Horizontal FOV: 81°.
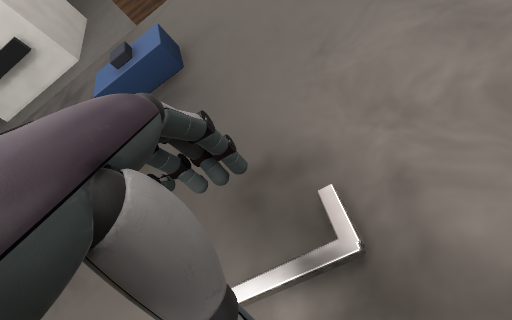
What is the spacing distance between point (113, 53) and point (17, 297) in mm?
410

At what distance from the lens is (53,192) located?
2.49 inches

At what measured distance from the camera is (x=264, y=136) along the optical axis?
270 mm

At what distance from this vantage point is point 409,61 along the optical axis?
23.0 centimetres

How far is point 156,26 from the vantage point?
1.331 feet

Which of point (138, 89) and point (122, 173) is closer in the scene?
point (122, 173)

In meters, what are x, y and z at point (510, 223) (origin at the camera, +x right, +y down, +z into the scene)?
(0.130, 0.032, 0.153)

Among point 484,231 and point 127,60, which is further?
point 127,60

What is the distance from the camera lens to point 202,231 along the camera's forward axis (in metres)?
0.095

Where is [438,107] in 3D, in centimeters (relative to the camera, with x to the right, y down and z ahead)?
(12.2, -3.5, 20.2)

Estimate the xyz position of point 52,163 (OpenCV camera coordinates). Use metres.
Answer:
(-0.045, 0.001, 0.067)

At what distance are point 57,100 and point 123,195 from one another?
0.659 metres

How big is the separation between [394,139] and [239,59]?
0.209 meters

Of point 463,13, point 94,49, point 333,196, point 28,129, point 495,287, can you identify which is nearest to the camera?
point 28,129

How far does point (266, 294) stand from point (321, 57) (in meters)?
0.210

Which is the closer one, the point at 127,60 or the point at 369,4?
the point at 369,4

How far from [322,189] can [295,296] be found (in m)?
0.070

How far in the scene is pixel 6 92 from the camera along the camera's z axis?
365.7 cm

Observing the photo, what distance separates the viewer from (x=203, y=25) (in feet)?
1.438

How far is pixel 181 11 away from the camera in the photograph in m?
0.505

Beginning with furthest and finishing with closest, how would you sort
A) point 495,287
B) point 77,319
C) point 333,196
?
point 77,319, point 333,196, point 495,287

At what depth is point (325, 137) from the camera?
236 millimetres

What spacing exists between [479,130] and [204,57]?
0.314m
